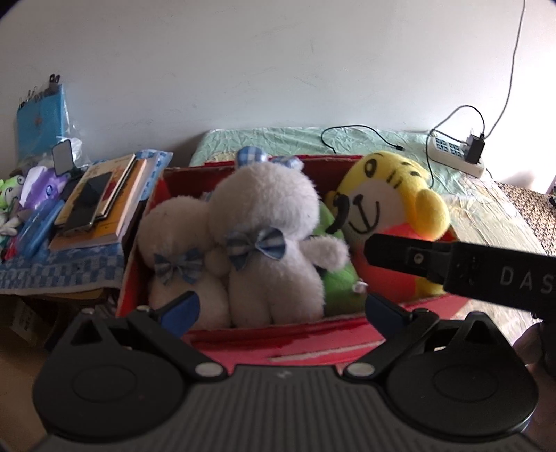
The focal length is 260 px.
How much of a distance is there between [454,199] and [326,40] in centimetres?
45.8

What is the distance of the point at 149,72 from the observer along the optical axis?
48.6cm

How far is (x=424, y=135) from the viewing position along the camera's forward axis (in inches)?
25.72

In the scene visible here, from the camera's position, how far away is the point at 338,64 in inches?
20.80

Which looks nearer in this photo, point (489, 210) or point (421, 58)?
point (489, 210)

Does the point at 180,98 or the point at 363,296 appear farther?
the point at 180,98

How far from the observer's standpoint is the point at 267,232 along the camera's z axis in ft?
0.536

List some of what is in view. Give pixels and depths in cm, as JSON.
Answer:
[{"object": "power strip", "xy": [455, 156], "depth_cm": 52.6}, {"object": "side table", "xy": [70, 271], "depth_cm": 31.9}, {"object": "red cardboard box", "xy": [313, 339], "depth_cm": 16.0}, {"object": "green toy", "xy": [339, 282], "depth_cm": 18.5}]

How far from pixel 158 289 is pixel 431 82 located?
0.776 m

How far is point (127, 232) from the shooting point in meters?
0.389

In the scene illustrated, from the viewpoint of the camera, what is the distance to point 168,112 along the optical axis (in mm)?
575

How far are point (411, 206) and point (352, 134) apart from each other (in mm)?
483

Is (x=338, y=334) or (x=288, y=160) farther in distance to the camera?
(x=288, y=160)

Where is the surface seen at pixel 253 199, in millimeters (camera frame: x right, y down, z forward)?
(-20, -19, 156)

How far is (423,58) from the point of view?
50.1 cm

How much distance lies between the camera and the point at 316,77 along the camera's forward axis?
0.553 metres

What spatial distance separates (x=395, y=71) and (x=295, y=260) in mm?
633

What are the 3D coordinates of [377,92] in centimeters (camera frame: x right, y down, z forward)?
(23.9, -36.5, 58.2)
